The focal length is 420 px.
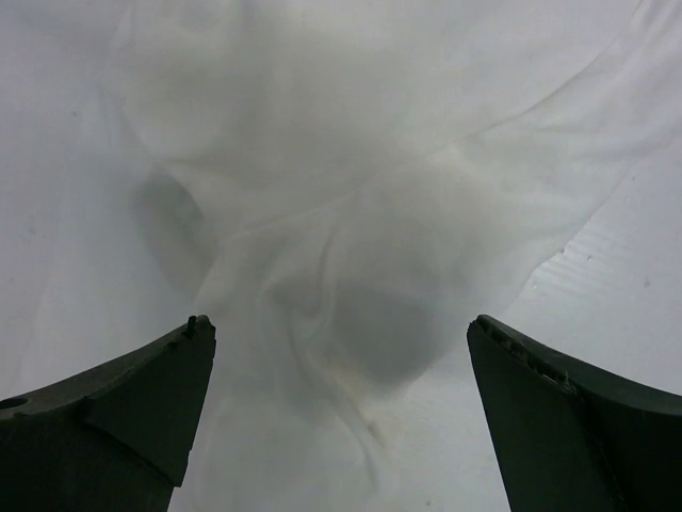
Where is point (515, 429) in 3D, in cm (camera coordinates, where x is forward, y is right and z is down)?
(10.9, 4.4, 4.5)

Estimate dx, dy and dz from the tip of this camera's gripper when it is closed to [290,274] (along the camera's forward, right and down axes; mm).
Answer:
(39, -23, -16)

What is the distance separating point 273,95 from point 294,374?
4.94 inches

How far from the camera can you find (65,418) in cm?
6.9

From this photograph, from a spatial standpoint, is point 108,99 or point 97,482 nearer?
point 97,482

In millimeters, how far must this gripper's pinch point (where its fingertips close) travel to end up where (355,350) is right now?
52

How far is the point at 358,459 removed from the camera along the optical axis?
0.211 metres

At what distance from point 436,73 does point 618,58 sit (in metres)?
0.072

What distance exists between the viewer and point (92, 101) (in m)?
0.173

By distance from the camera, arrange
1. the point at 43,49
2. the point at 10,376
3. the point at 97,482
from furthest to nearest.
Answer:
the point at 10,376 → the point at 43,49 → the point at 97,482

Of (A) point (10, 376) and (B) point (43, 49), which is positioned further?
(A) point (10, 376)

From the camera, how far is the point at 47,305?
19.5cm

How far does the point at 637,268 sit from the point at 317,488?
187mm

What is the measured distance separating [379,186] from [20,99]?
15.5 centimetres

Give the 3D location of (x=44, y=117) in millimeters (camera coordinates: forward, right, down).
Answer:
(175, -127, -59)

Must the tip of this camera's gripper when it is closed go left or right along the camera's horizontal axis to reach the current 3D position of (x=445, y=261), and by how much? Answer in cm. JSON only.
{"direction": "right", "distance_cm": 4.6}

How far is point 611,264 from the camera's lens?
183 mm

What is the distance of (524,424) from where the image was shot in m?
0.103

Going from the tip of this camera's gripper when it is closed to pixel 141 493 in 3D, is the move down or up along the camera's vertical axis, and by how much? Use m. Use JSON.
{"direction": "down", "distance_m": 0.030}

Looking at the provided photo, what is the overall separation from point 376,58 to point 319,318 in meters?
0.113

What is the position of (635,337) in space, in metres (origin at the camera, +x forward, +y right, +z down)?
(0.191, 0.133, 0.036)

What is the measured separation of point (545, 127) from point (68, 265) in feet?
0.712

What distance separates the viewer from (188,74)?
0.554 feet

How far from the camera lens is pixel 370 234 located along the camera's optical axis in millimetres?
183

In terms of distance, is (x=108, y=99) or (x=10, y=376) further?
(x=10, y=376)

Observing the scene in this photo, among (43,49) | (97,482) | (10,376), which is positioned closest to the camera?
(97,482)

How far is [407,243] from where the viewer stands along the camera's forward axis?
0.183 m
